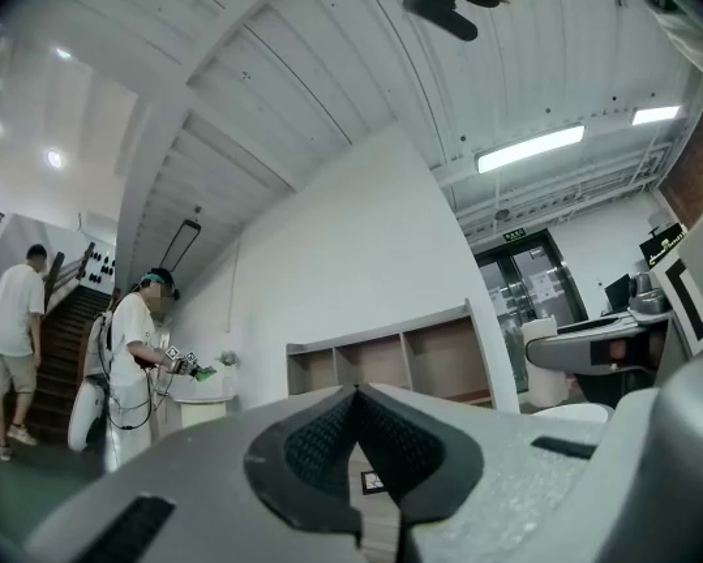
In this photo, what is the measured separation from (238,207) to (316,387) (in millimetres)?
2018

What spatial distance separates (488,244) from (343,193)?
2958 millimetres

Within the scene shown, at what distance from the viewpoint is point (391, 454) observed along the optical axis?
0.244 feet

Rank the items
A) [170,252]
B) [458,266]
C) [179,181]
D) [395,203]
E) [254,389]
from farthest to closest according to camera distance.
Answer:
[170,252]
[179,181]
[254,389]
[395,203]
[458,266]

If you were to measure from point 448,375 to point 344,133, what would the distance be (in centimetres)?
186.9

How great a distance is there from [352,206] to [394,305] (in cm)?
73.1

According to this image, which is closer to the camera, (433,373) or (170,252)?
(433,373)

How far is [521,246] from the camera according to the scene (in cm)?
295.8

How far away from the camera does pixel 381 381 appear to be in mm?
796

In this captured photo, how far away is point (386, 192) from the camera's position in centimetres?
114.2

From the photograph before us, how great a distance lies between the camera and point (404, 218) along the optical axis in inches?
39.87

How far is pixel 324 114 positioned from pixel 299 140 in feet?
0.988

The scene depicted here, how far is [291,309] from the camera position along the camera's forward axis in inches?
49.06

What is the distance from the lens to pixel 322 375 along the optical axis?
95.2 centimetres

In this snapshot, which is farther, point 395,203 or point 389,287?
point 395,203

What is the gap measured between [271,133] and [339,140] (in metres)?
0.573

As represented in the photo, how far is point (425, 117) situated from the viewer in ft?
4.504

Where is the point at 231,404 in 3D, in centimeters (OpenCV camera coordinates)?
(-99.4, 101.5, 130.7)

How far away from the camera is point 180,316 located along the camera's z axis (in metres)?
2.773

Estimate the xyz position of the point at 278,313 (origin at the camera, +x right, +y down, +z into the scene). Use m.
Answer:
(-0.508, 0.221, 1.306)

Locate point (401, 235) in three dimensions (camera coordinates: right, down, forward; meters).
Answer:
(0.256, -0.241, 0.991)

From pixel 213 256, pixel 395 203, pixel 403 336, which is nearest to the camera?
pixel 403 336

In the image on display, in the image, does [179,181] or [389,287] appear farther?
[179,181]
